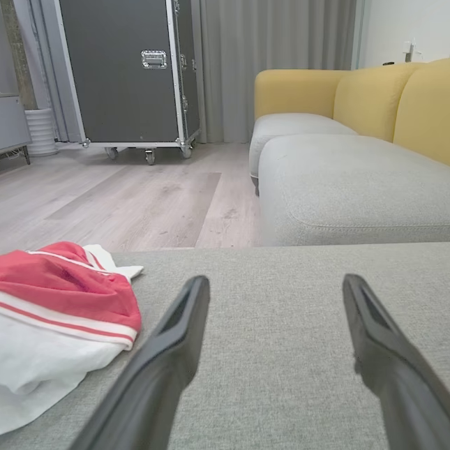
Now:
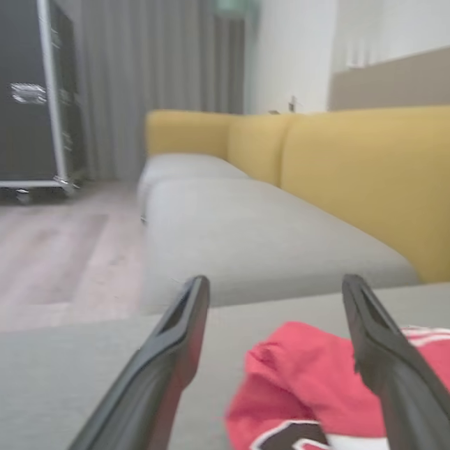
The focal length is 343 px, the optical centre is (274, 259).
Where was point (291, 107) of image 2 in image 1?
[407, 56]
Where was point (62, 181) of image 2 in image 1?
[181, 141]
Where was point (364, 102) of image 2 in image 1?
out of view
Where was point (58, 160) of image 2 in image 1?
[178, 122]
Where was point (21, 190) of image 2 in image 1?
[148, 150]
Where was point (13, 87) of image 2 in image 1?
[142, 54]
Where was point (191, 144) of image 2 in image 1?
[297, 103]
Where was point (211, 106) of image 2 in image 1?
[317, 64]
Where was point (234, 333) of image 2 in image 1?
[375, 260]
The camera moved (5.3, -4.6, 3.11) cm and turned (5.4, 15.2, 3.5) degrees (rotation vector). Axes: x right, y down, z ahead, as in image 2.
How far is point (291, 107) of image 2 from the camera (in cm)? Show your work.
Same point in image 1: (407, 56)
Lens distortion: small
Without the rotation = (407, 56) rotated by (-5.4, -15.2, -3.5) degrees = (296, 103)
Shift in x = 296 - 291 = 5 px, too small to triangulate
Depth by eye ≈ 235.0 cm
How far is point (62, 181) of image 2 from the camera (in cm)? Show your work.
Same point in image 1: (181, 141)
Lens distortion: small
Without the rotation = (181, 141) rotated by (-5.4, -15.2, -3.5) degrees = (70, 174)
Shift in x = 70 - 62 = 8 px, too small to triangulate
Depth by eye ≈ 226.2 cm
